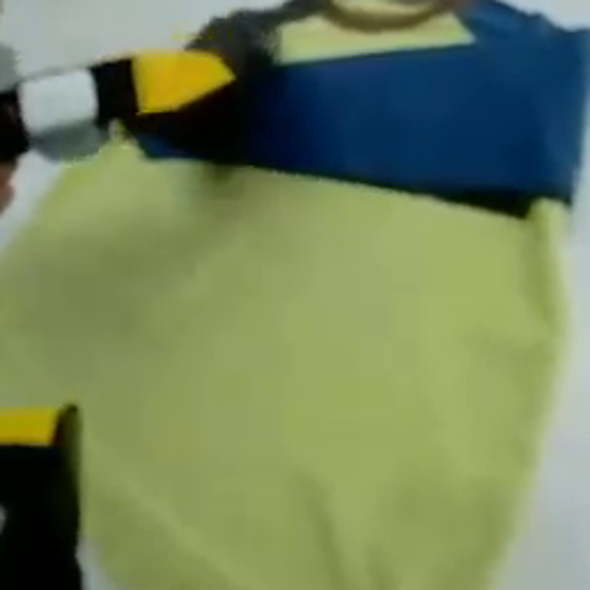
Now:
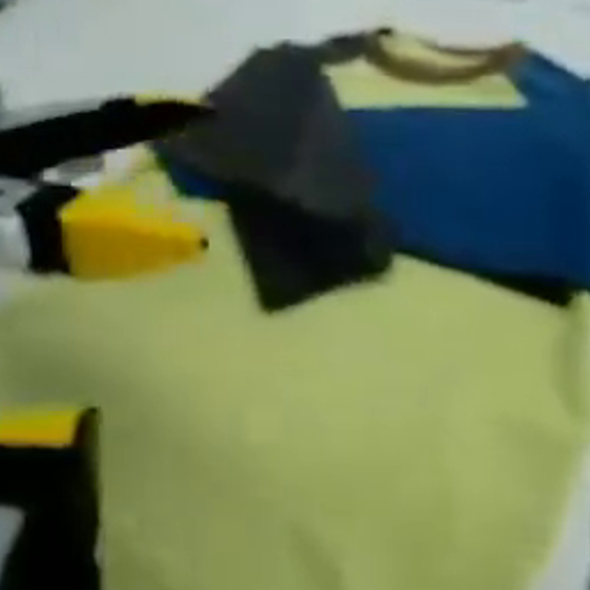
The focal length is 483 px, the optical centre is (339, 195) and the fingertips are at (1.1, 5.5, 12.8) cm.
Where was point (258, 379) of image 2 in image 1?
[239, 323]
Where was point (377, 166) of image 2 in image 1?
[335, 109]
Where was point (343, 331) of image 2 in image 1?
[317, 268]
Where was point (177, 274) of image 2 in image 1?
[156, 235]
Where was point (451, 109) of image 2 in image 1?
[402, 51]
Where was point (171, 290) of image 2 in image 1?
[151, 252]
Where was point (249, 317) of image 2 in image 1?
[227, 266]
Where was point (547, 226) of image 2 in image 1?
[500, 146]
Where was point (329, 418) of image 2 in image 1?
[309, 351]
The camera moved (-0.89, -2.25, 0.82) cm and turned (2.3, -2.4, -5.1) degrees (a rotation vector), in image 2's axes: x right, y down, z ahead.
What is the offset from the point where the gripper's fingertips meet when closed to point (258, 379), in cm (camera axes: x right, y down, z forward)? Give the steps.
Match in image 1: (239, 323)
Lens distortion: too large to triangulate
Depth ~ 21.5 cm
Right of the camera ~ -3.9 cm
Down from the camera ~ 8.7 cm
From the fingertips = (right, down, depth) - fingertips = (-3.9, 8.7, 21.5) - (1.1, 5.5, 12.8) = (-5.0, 3.2, 8.7) cm
Is that point where the fingertips would close? no
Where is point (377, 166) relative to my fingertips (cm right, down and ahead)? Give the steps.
Match in image 1: (335, 109)
Lens distortion: small
Corrected for the turn = (335, 109) rotated by (-2.3, 2.4, 5.1) degrees = (362, 130)
Shift in y = 130 - 166 = -36 px
Pixels from centre = 130 - 195 = -65 px
Depth = (focal length * move down - pixels from centre * move ahead) / shift = (483 * (-2.25) - (-65) * 0.82) / (-36) = (-1086.75 - (-53.3)) / (-36) = -1033.45 / (-36) = 28.7 cm
Right of the camera = (x - centre x) * depth / focal length = (377 - 339) * 28.7 / 483 = 2.3 cm
Down from the camera = (y - centre y) * depth / focal length = (166 - 195) * 28.7 / 483 = -1.7 cm
From the fingertips = (right, down, depth) - fingertips = (2.3, -1.7, 28.7) - (1.1, 5.5, 12.8) = (1.2, -7.2, 15.9) cm
Is that point where the fingertips would close? no
